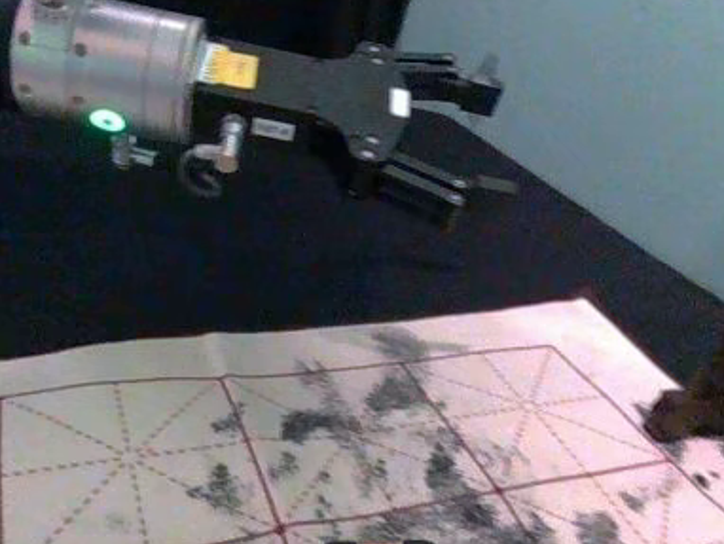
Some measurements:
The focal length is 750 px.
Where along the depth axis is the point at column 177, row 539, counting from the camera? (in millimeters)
The point at column 177, row 539 is at a depth of 269 millimeters.

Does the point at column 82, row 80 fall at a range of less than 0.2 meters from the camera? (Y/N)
N

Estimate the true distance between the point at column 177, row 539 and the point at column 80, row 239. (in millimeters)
Taking depth into account, the point at column 177, row 539 and the point at column 80, row 239 are 248 millimeters apart.

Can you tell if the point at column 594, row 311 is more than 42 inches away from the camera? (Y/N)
N

